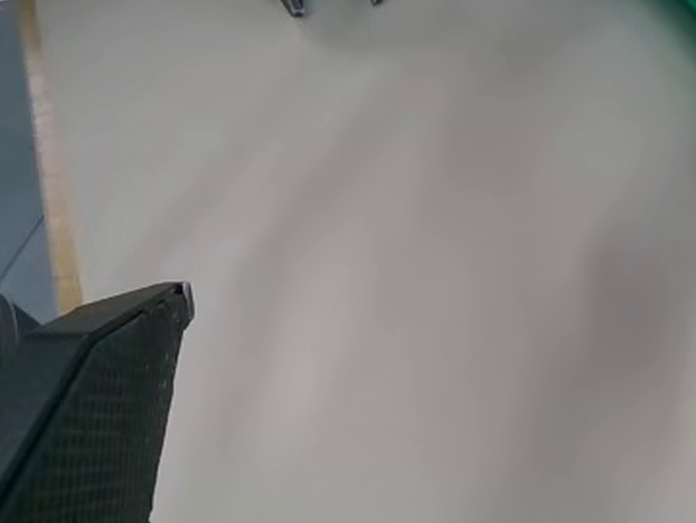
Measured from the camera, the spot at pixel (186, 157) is 0.222 m away.
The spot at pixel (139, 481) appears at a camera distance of 0.087 m.
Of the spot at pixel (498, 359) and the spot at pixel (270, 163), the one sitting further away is the spot at pixel (270, 163).
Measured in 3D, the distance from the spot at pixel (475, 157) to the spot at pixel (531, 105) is 0.029 m.
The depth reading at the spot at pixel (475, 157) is 0.219 m.
